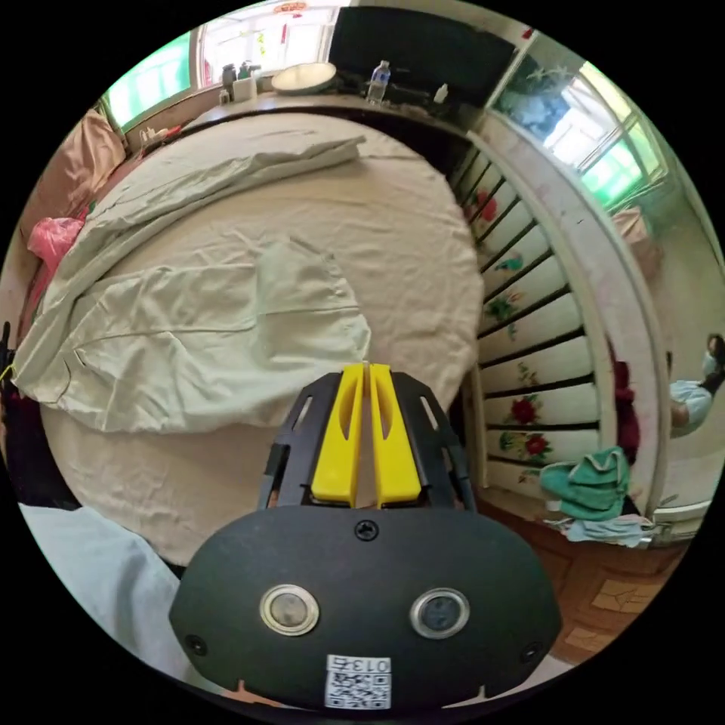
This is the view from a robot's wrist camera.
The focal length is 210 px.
### how far between the surface at (426, 245) and the bed at pixel (422, 226)
I need it in mm. Tell me briefly.
It comes to 49 millimetres.

### Is the bed at pixel (422, 226) less than 700 millimetres away from where the picture was taken?
yes

### When you look at this picture and think about how far things are from the camera, which would you say is nearer, the surface at (229, 225) or the surface at (507, 411)? Tell me briefly.
The surface at (229, 225), it seems.

### Camera-to-surface at (541, 439) range? I need it in mm. Tell me briefly.
The surface at (541, 439) sits about 459 millimetres away.

### What is the distance between the camera and the surface at (421, 321)? I need it in mm. Tell me briefly.
Approximately 288 millimetres.

### 1000 millimetres: is the surface at (528, 475) farther than that from the camera?
no

### What distance separates the surface at (426, 245) from the camera? I need it in mm. Tell me briefly.
Somewhere near 322 millimetres.

### Let me check the distance from the surface at (528, 475) to the surface at (229, 225). I need it in mm. Tell me briefly.
Approximately 943 millimetres.

